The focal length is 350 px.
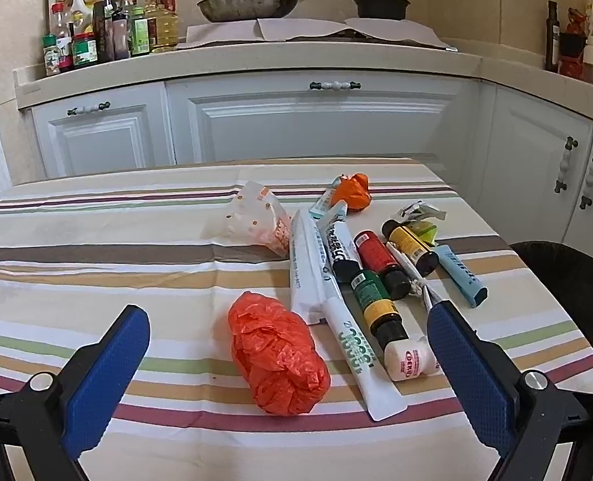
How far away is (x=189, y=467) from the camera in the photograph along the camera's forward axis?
0.485 feet

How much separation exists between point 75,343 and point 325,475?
197 millimetres

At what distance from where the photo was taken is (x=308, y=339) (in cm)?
19.0

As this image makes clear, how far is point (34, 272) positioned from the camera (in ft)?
0.91

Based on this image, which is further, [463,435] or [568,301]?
[568,301]

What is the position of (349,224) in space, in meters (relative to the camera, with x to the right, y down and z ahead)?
(0.056, -0.016, 0.359)

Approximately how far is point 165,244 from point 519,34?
1092mm

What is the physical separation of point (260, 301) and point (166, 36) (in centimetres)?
99.7

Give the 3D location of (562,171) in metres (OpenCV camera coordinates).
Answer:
(0.523, -0.121, 0.513)

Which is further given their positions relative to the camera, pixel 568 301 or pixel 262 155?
pixel 262 155

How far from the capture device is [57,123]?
0.67m

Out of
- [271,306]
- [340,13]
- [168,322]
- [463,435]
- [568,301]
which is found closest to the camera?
[463,435]

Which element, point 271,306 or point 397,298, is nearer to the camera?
point 271,306

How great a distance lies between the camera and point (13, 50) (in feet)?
1.77

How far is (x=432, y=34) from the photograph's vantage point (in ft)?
2.60

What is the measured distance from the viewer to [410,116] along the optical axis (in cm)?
79.5

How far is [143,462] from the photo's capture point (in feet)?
0.48

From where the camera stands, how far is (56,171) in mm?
738

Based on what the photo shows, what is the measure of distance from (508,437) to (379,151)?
84.4 cm

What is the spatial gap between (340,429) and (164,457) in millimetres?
99

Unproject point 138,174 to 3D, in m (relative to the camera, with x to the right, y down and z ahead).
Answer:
(-0.249, -0.102, 0.493)

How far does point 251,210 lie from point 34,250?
0.861 ft

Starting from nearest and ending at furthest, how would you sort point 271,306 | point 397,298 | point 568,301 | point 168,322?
point 271,306 < point 168,322 < point 397,298 < point 568,301
